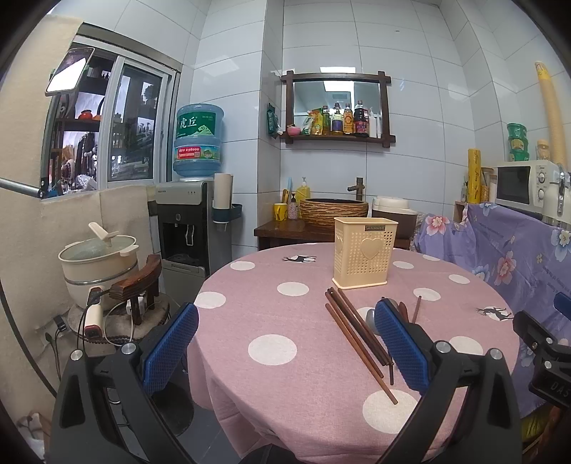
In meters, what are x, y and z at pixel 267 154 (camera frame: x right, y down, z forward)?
(-0.110, -0.511, 1.244)

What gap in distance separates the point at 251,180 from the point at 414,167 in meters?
1.080

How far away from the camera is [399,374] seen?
223 millimetres

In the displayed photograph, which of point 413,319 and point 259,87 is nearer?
point 413,319

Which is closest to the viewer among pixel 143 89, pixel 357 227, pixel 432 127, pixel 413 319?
pixel 413 319

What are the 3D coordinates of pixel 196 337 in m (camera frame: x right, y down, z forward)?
(-0.142, 0.156, 0.302)

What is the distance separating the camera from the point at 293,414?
18.1 centimetres

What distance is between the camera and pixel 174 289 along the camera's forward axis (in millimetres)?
1095

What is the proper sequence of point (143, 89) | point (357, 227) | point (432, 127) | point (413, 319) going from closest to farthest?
point (413, 319) < point (357, 227) < point (143, 89) < point (432, 127)

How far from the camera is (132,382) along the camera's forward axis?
0.154 feet

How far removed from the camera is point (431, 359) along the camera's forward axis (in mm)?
60

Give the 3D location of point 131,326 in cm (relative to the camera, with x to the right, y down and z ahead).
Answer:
(-40.5, 22.8, 43.7)

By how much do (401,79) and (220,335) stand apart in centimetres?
177.6

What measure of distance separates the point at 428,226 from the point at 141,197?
145.4 centimetres

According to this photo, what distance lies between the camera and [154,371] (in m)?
0.061

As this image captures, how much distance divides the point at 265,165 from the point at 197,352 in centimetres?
110.6

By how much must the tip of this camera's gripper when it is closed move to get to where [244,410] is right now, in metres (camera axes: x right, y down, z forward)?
(-0.049, 0.165, 0.066)

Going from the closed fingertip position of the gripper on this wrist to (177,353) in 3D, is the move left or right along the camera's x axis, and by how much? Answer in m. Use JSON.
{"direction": "left", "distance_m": 0.050}

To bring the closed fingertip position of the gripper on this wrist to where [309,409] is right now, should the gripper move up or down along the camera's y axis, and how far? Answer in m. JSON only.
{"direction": "down", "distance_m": 0.152}

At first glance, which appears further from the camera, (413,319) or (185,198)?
(185,198)

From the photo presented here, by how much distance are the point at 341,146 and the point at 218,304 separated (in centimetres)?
130.6

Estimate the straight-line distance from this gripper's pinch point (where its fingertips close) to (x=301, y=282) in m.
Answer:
0.398

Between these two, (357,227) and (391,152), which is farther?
(391,152)

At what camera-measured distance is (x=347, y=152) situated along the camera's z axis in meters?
1.348

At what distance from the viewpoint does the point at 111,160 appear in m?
0.766

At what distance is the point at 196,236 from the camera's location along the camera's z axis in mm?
1006

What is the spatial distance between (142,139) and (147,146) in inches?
2.12
